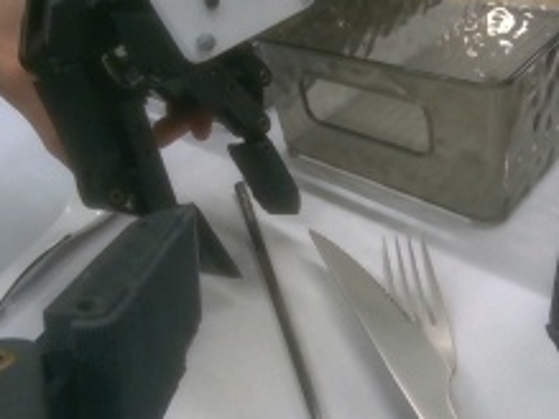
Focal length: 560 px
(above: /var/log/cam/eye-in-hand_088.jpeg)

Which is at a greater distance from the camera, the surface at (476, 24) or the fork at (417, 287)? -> surface at (476, 24)
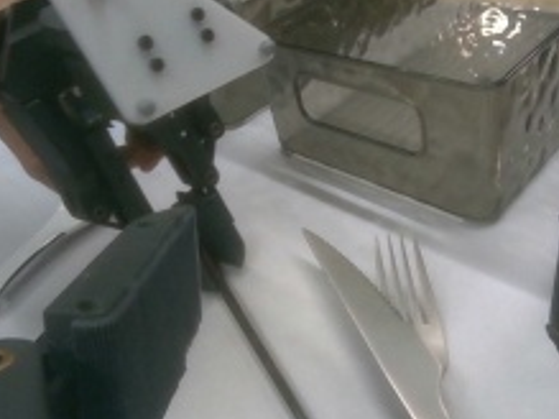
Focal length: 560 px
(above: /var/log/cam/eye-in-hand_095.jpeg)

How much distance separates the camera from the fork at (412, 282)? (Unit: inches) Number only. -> 9.7
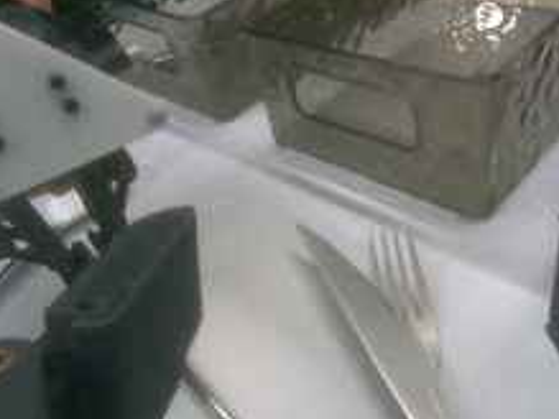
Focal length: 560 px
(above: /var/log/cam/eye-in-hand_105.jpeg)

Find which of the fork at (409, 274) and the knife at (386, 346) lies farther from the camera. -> fork
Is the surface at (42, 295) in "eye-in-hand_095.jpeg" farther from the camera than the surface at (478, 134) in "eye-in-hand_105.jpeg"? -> Yes
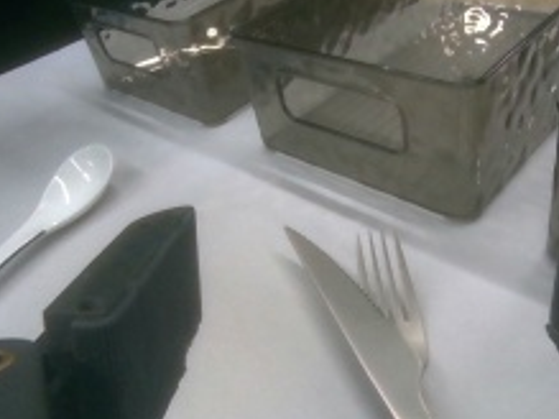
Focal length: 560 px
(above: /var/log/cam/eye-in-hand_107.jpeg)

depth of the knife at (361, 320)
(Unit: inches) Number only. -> 8.7
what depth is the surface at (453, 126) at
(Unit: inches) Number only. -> 9.2
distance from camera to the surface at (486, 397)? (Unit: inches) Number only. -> 7.7
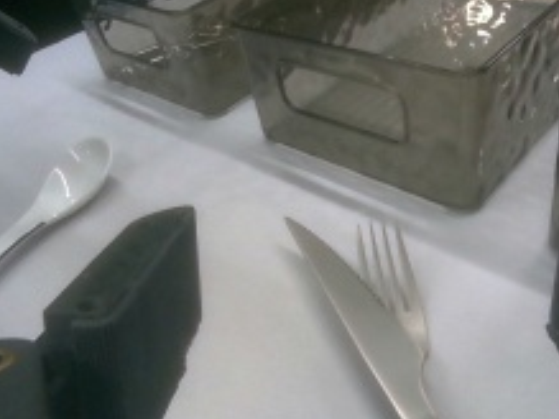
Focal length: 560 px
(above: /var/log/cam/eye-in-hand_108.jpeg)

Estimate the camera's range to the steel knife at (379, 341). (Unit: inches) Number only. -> 8.2
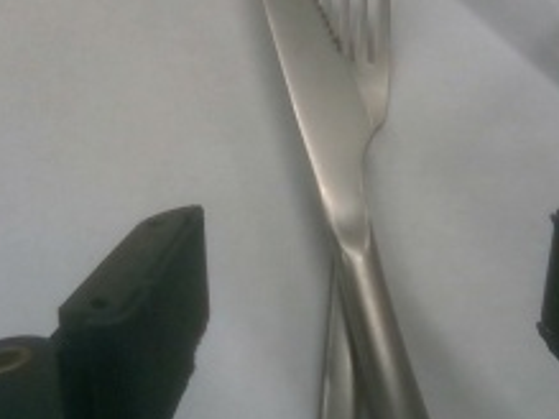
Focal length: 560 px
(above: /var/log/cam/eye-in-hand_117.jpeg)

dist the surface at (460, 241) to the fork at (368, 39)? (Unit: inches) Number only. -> 2.8
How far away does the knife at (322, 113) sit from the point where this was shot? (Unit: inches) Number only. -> 6.1
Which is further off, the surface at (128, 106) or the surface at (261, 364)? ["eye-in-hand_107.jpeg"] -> surface at (128, 106)
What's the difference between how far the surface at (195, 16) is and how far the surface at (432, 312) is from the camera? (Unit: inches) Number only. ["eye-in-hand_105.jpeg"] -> 4.5
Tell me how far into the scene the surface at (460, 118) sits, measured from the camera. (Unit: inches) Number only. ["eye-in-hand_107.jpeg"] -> 9.1
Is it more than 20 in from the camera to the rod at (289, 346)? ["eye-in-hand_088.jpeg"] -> No
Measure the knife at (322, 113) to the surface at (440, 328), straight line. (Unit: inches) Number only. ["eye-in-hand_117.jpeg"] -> 2.6
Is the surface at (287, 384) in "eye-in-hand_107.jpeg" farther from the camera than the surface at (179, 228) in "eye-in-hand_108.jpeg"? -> Yes
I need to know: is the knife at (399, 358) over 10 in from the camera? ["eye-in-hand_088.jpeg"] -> No
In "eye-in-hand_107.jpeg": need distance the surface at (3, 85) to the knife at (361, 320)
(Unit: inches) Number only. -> 17.4
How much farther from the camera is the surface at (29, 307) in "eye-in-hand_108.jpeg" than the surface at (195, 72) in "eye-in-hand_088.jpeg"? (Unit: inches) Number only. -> 1.7
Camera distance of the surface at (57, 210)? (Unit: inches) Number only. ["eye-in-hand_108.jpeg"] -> 13.1
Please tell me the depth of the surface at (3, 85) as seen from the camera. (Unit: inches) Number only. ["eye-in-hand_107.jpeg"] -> 20.6
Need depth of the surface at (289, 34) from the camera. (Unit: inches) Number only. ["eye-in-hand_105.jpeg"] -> 13.3
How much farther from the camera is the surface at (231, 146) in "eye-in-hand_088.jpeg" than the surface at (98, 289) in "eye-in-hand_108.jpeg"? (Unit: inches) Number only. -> 7.7
